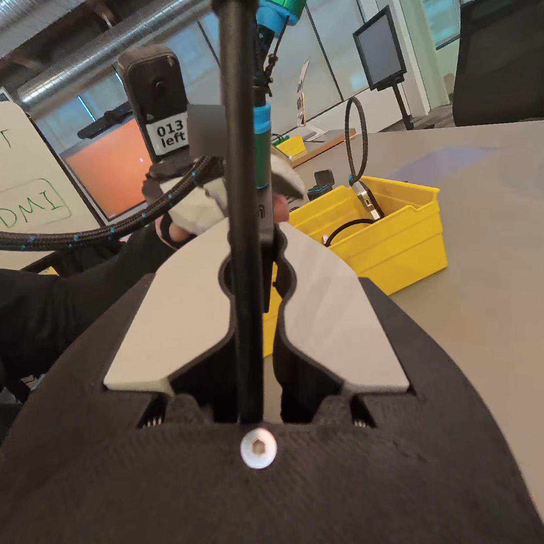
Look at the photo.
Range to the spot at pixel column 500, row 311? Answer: 29.1 cm.
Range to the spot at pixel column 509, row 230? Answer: 38.0 cm.
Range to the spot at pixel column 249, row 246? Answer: 6.8 cm.
